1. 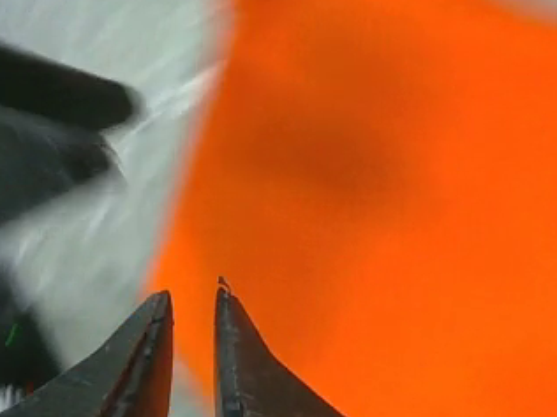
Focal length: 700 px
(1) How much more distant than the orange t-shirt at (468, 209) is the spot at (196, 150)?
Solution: Approximately 4.1 inches
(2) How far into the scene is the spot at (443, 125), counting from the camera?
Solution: Approximately 8.7 inches
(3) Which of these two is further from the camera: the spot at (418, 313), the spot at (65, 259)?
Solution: The spot at (65, 259)
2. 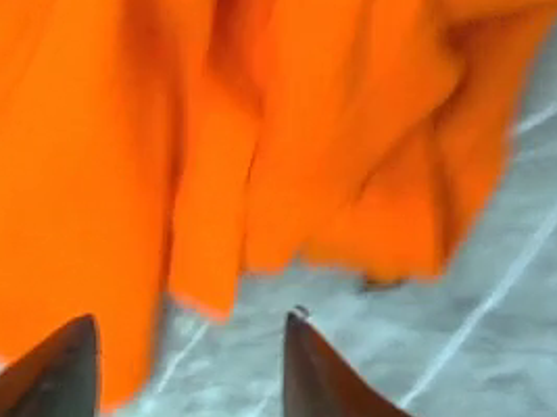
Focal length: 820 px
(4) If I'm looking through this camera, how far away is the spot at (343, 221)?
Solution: Approximately 9.5 inches
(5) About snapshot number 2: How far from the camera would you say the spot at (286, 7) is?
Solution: Approximately 8.7 inches
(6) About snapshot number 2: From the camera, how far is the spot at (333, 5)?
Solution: Approximately 8.6 inches
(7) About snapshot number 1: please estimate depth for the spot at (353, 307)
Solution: Approximately 9.8 inches
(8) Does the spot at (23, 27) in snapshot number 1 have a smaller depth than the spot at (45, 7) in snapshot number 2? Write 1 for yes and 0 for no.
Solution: 0
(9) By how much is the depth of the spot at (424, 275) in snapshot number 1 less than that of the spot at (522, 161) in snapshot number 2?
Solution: 1.8 inches
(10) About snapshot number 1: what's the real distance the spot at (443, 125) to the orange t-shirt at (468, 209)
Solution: Approximately 1.1 inches
